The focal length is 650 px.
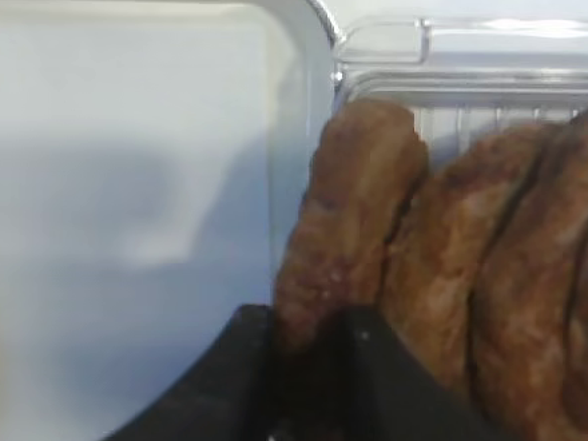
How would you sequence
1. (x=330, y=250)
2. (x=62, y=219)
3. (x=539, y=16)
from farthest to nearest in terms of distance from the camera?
(x=62, y=219), (x=539, y=16), (x=330, y=250)

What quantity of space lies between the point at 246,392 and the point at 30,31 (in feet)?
0.486

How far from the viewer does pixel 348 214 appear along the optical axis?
12.0cm

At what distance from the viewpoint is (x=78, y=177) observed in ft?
0.663

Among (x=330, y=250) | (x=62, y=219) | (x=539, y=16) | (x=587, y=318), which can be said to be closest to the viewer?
(x=330, y=250)

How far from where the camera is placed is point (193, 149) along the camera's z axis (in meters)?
0.198

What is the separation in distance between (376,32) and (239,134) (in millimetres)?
49

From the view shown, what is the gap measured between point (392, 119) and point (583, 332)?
6.3cm

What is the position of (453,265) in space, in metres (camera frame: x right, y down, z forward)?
(0.034, 0.010, 0.138)

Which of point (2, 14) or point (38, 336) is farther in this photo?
point (38, 336)

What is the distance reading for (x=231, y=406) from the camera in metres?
0.081

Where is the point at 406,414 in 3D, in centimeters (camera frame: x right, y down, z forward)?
(1.4, 2.4, 7.9)

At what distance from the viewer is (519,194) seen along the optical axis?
0.470 feet

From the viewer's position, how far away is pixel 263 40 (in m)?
0.189

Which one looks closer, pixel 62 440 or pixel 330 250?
pixel 330 250

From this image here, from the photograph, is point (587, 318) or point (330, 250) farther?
point (587, 318)

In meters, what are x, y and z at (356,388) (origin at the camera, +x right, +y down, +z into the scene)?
(0.009, 0.025, 0.097)

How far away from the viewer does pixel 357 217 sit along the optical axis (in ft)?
0.398

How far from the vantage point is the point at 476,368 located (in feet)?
0.487

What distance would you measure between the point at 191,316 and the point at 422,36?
0.112 metres

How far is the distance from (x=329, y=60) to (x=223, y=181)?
4.8 centimetres

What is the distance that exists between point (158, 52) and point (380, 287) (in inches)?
3.93

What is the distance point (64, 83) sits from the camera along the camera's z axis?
0.640 ft
